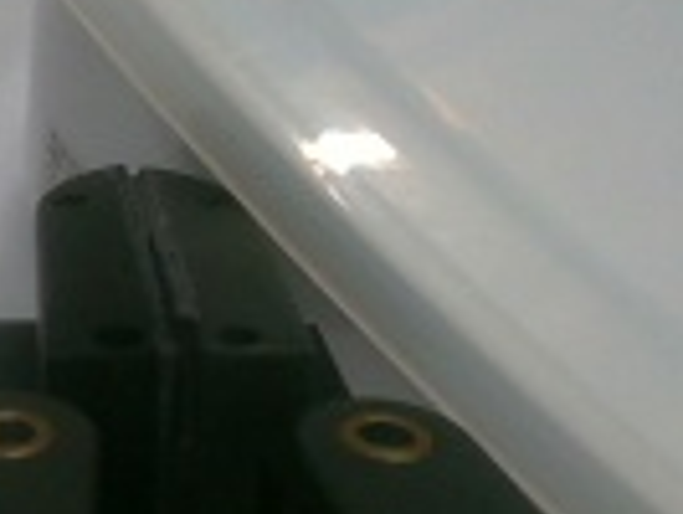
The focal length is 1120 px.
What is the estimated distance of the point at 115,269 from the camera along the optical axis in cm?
9.6

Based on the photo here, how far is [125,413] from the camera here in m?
0.08

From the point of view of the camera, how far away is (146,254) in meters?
0.10

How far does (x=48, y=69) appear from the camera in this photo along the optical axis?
0.545 ft

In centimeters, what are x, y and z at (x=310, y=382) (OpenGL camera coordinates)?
(-0.3, -1.0, -8.7)

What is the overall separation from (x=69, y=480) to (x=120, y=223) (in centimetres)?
4.0

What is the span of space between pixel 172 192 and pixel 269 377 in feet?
0.13

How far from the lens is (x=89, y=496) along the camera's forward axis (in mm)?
69

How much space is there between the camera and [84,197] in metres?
0.12

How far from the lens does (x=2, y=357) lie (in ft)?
0.29

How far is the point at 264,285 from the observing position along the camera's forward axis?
0.10 metres

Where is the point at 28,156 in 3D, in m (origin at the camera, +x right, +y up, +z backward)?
(-0.046, 0.015, -0.160)
